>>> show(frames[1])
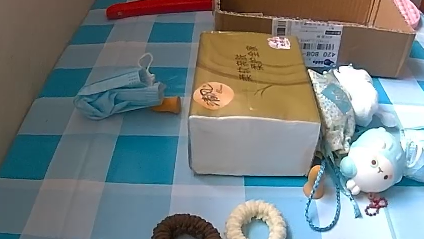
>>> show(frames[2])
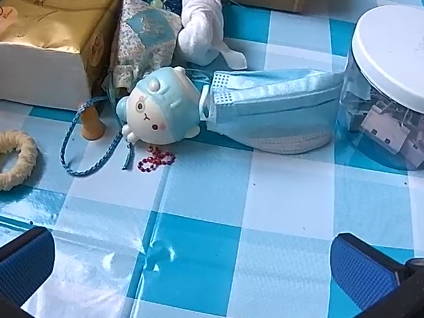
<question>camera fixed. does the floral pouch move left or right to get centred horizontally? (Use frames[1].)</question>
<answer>left</answer>
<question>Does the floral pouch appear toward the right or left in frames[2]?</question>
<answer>left</answer>
